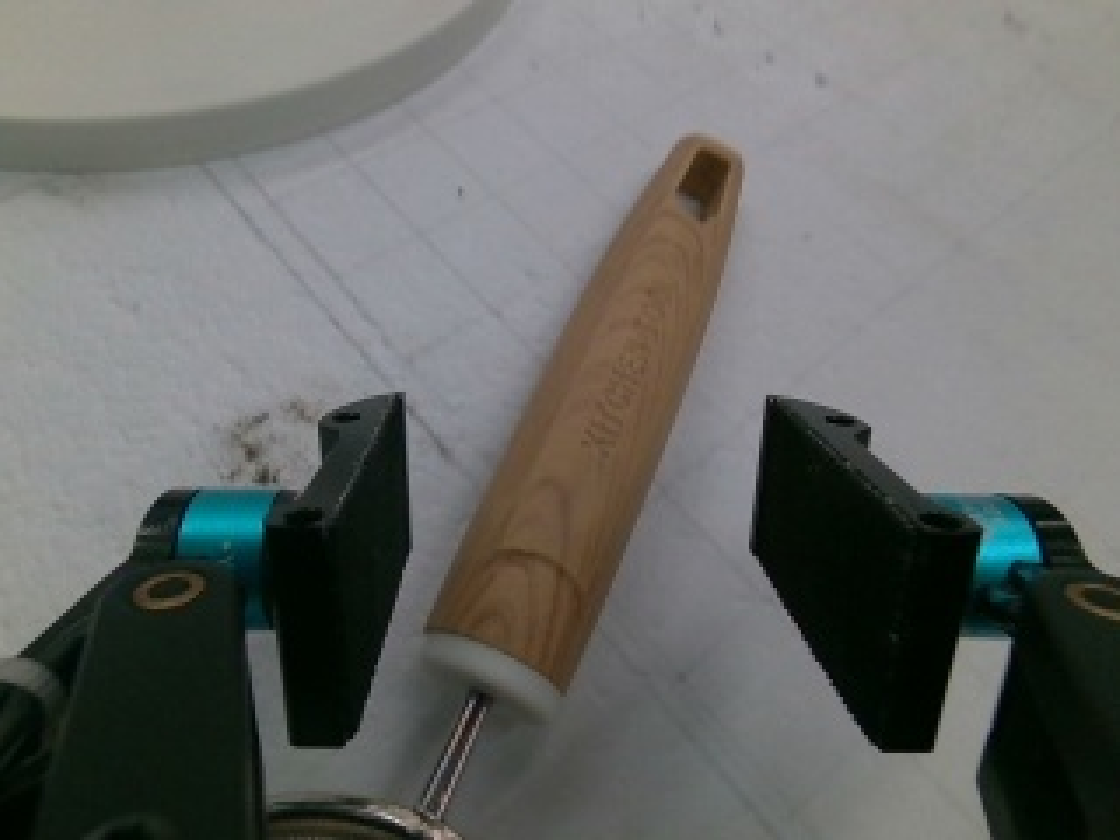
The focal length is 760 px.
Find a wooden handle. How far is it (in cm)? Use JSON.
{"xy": [533, 568], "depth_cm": 10.5}
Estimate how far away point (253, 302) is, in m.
0.145
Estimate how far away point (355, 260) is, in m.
0.152
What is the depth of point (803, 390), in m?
0.149
